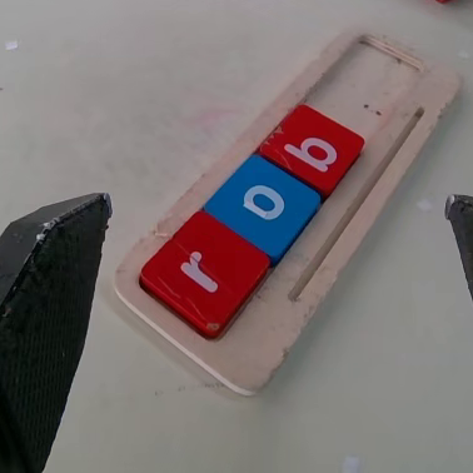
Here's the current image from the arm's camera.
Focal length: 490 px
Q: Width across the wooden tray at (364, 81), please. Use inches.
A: 2.3 in or so.
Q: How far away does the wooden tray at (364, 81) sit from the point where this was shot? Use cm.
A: I'd say 22.1 cm.
